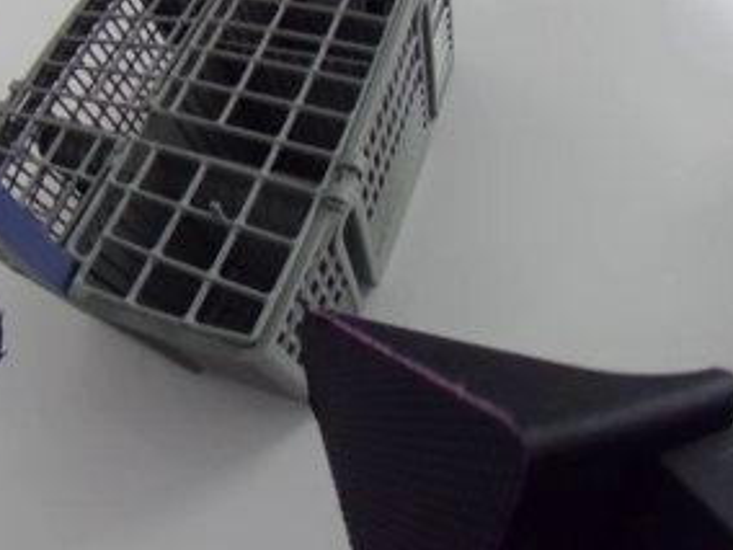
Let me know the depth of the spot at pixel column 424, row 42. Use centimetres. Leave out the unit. 24.6
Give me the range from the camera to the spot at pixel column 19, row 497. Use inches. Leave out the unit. 10.1
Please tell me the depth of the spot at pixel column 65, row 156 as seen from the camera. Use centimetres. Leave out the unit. 18.7
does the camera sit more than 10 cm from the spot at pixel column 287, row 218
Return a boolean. True
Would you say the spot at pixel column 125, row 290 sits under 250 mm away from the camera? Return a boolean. True
